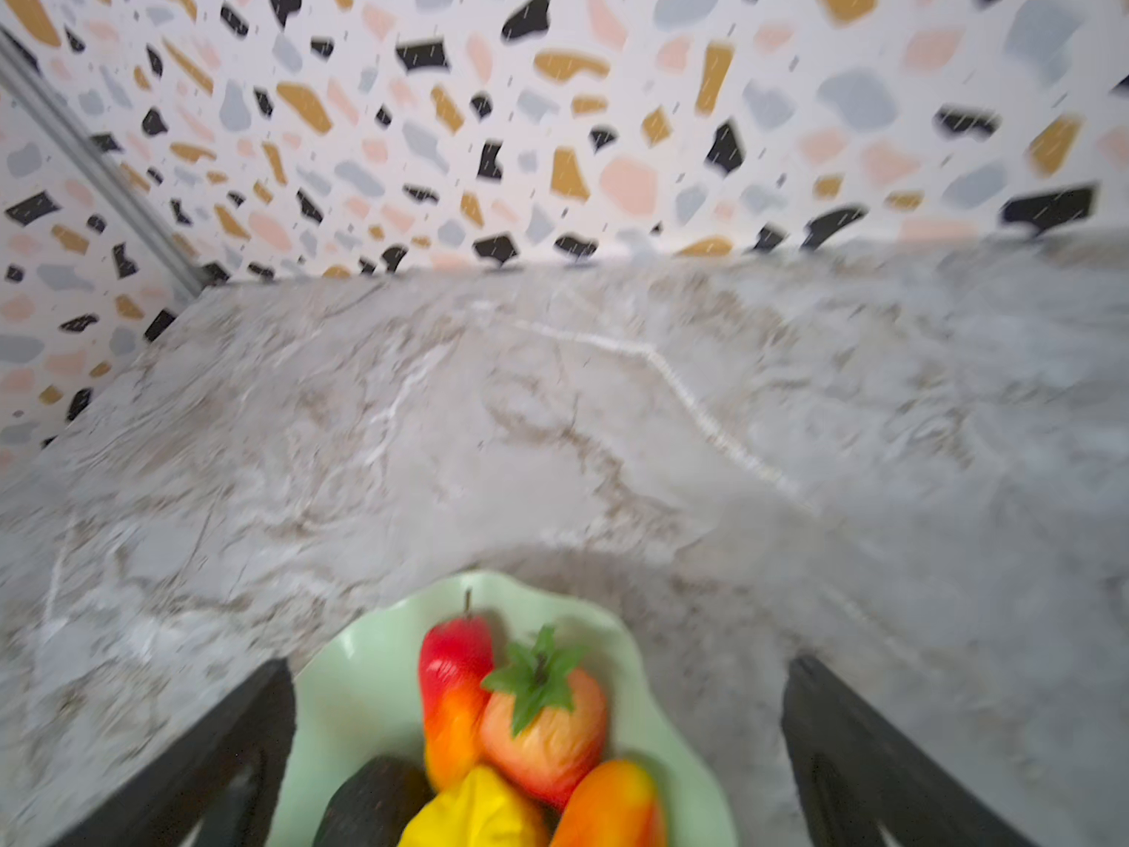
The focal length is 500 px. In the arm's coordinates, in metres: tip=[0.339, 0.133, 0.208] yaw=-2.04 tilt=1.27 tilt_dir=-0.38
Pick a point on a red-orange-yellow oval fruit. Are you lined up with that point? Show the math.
Red-orange-yellow oval fruit: pixel (613, 815)
Spot straight below the gripper: (632, 804)
Gap right in the image ≈ -0.007 m
Gap up in the image ≈ -0.004 m
Image right, in the arm's axes = (cos(yaw), sin(yaw)) = (cos(-2.04), sin(-2.04)) = (-0.452, -0.892)
Image up, in the arm's axes = (-sin(yaw), cos(yaw)) = (0.892, -0.452)
Move = gap right · image right + gap up · image up = -0.007 · (-0.452, -0.892) + (-0.004) · (0.892, -0.452) = (0.000, 0.008) m
New position = tip + move = (0.339, 0.133) + (0.000, 0.008) = (0.339, 0.141) m
Distance to move = √(0.000² + 0.008²) = 0.008 m
Lined up (within 0.02 m)? 0.008 < 0.02, so yes
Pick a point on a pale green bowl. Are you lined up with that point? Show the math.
Pale green bowl: pixel (356, 688)
Spot straight below the gripper: (632, 804)
Gap right in the image ≈ -0.138 m
Gap up in the image ≈ 0.053 m
Image right, in the arm's axes = (cos(yaw), sin(yaw)) = (cos(-2.04), sin(-2.04)) = (-0.452, -0.892)
Image up, in the arm's axes = (-sin(yaw), cos(yaw)) = (0.892, -0.452)
Move = gap right · image right + gap up · image up = -0.138 · (-0.452, -0.892) + 0.053 · (0.892, -0.452) = (0.110, 0.099) m
New position = tip + move = (0.339, 0.133) + (0.110, 0.099) = (0.449, 0.232) m
Distance to move = √(0.110² + 0.099²) = 0.148 m
Lined up (within 0.02 m)? 0.148 ≥ 0.02, so no
